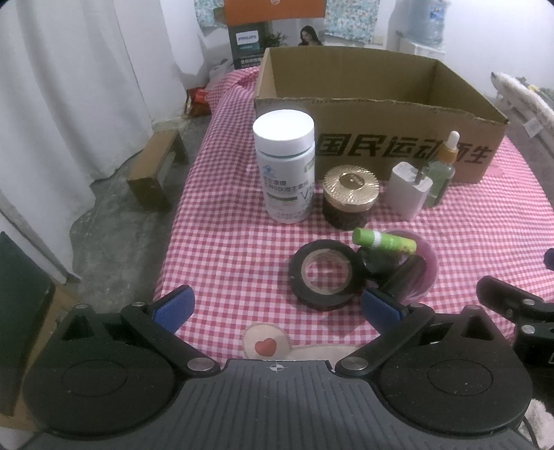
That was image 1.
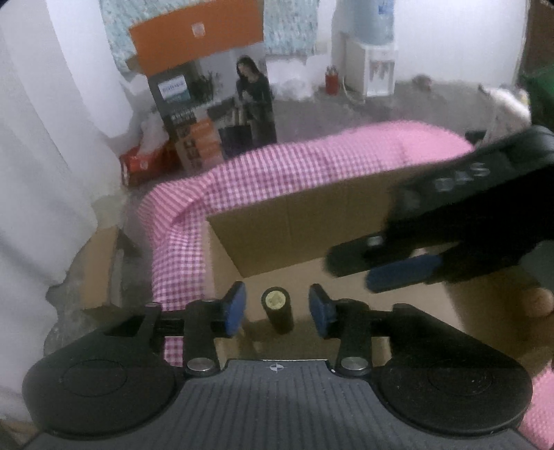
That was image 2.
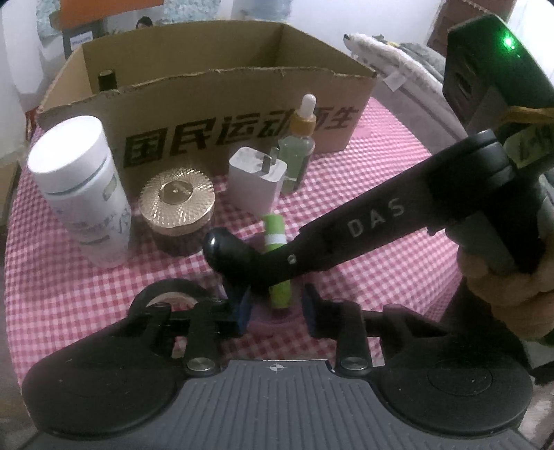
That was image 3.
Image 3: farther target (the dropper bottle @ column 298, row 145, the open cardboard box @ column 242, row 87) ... The dropper bottle
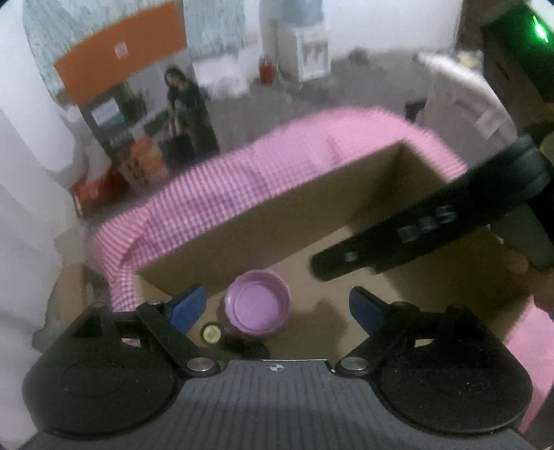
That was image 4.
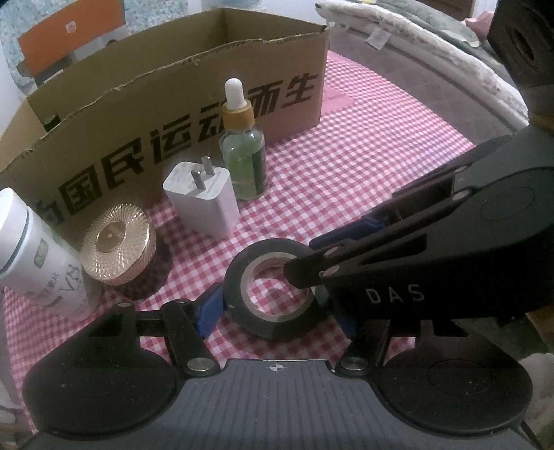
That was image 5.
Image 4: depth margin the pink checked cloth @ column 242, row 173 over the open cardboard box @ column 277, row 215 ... 11.6cm
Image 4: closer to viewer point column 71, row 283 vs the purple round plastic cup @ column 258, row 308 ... The purple round plastic cup @ column 258, row 308
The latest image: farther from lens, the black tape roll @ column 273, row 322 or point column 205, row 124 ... Point column 205, row 124
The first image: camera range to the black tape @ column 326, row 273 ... 22.5cm
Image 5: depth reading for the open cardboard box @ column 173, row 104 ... 14.6cm
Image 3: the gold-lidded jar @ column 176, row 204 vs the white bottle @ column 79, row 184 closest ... The white bottle
